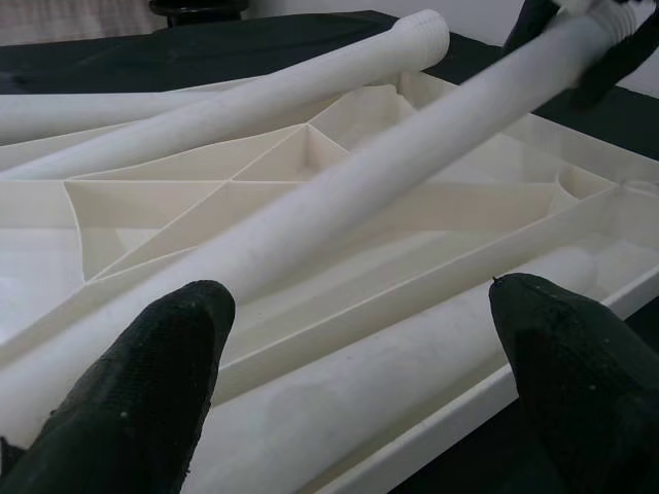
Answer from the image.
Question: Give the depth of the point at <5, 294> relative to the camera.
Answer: Approximately 22.4 cm

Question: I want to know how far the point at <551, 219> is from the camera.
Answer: Approximately 22.4 cm

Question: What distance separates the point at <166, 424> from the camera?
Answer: Approximately 6.7 cm

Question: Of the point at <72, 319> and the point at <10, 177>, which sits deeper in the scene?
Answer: The point at <10, 177>

